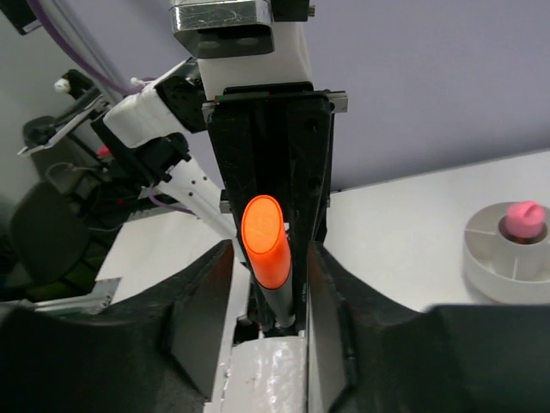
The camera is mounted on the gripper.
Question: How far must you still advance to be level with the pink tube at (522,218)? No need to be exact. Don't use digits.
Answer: Nineteen centimetres

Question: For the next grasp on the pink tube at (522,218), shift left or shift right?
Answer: Right

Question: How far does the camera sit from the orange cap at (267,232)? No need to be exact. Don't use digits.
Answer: Twelve centimetres

